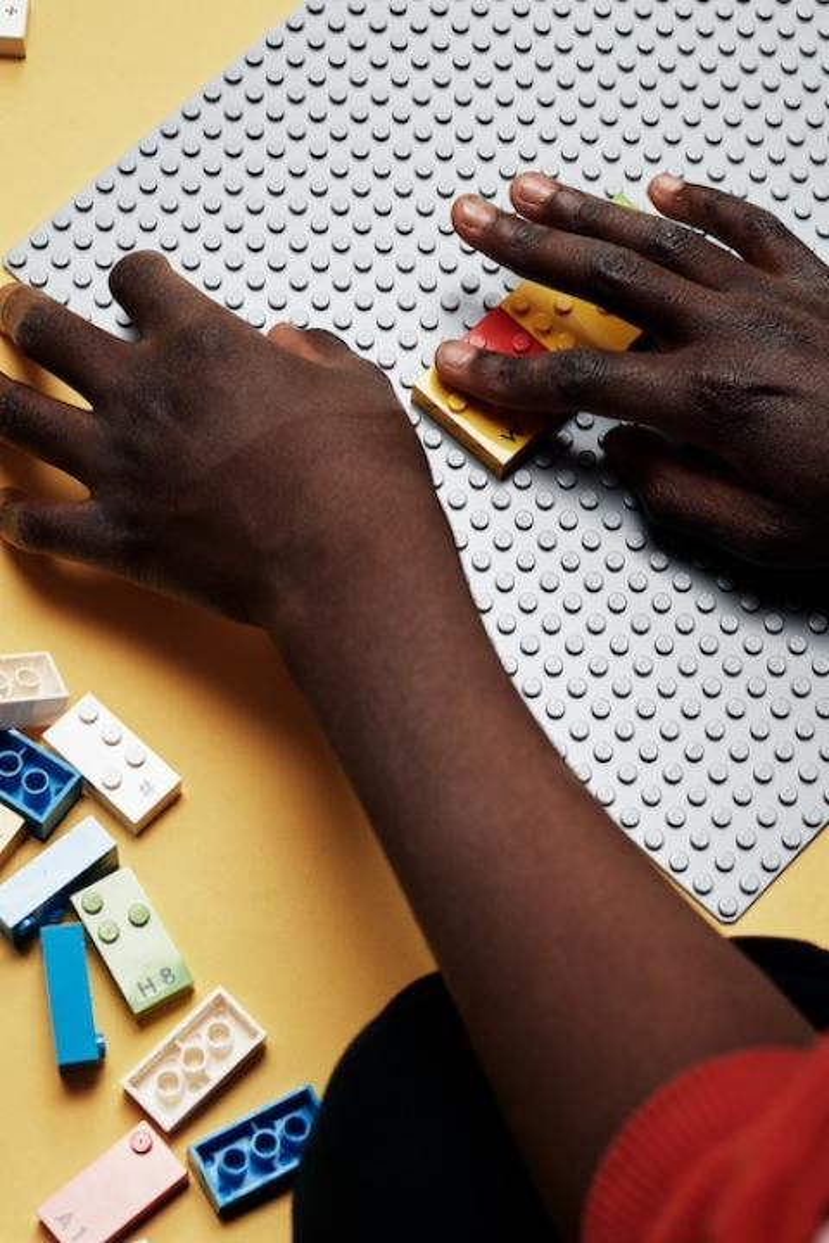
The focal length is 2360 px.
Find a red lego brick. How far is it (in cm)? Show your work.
Pixel: (503, 335)
Edge pixels: (474, 327), (546, 351)
Span in pixels = √((546 − 474)² + (351 − 327)²) = 76 px
Real span ≈ 1.8 cm
Depth = focal length × real span ÷ span in pixels = 2360 × 1.8 ÷ 76 = 55.9 cm
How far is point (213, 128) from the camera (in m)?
0.58
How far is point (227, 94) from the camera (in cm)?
58.7
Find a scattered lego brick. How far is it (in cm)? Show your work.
Pixel: (132, 941)
Edge pixels: (99, 883), (166, 1002)
Span in pixels = √((166 − 99)² + (1002 − 883)²) = 137 px
Real span ≈ 3.0 cm
Depth = focal length × real span ÷ span in pixels = 2360 × 3.0 ÷ 137 = 51.7 cm
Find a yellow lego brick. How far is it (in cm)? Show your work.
Pixel: (567, 320)
Edge pixels: (503, 301), (632, 340)
Span in pixels = √((632 − 503)² + (340 − 301)²) = 135 px
Real span ≈ 3.2 cm
Depth = focal length × real span ÷ span in pixels = 2360 × 3.2 ÷ 135 = 55.9 cm
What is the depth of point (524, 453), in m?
0.55
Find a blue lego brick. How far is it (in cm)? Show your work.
Pixel: (69, 998)
Edge pixels: (59, 924), (80, 1066)
Span in pixels = √((80 − 59)² + (1066 − 924)²) = 144 px
Real span ≈ 3.1 cm
Depth = focal length × real span ÷ span in pixels = 2360 × 3.1 ÷ 144 = 50.8 cm
